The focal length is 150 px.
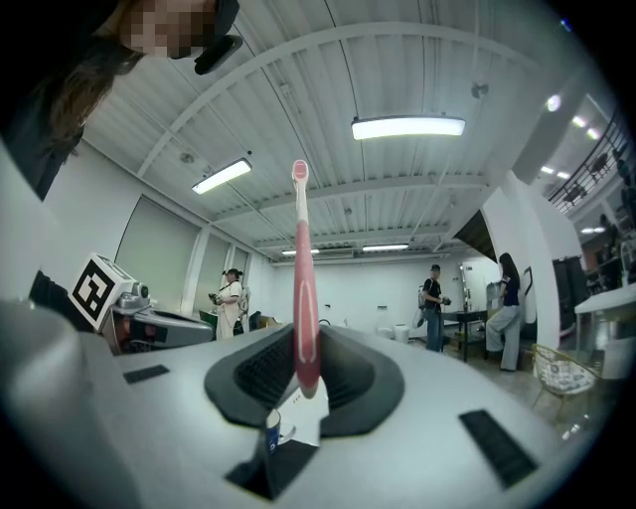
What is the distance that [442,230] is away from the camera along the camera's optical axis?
9.792 ft

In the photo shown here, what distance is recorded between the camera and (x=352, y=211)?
2.902 meters

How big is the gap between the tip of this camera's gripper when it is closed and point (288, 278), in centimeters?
520.1

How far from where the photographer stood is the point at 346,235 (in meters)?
3.737

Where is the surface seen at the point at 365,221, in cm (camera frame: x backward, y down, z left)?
(-320.6, -72.1, -116.8)

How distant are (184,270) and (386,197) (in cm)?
437.2

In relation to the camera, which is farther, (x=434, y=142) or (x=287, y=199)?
(x=287, y=199)

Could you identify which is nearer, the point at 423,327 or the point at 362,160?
the point at 362,160

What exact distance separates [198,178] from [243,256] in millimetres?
2791

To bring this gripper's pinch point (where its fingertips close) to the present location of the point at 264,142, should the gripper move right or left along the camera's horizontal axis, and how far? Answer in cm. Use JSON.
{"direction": "left", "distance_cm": 59.4}

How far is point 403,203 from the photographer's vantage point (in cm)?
249.2

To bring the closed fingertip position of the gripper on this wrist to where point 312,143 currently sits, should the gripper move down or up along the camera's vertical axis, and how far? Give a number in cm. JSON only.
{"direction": "up", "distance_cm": 140.1}

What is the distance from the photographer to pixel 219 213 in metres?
3.094

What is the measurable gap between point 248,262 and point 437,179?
494.6 centimetres

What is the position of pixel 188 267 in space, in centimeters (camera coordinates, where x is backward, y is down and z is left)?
(-279.1, 32.5, 279.3)

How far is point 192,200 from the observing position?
2.580 m

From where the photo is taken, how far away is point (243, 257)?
14.585 feet

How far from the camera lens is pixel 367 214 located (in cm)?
295.4

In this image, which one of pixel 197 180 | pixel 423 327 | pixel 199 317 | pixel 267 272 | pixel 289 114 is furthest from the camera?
pixel 267 272

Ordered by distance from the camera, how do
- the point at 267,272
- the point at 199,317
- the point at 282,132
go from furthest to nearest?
1. the point at 267,272
2. the point at 199,317
3. the point at 282,132

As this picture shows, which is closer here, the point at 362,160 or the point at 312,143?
the point at 312,143

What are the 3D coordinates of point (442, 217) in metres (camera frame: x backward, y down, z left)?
(-2.722, -0.821, -2.939)

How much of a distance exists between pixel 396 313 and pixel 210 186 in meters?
5.309

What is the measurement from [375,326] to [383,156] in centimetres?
432.3

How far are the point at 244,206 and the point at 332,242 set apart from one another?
87.98 inches

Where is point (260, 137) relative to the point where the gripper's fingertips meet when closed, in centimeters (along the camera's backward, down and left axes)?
(-140.2, -146.7, 62.7)

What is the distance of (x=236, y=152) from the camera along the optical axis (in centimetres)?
168.6
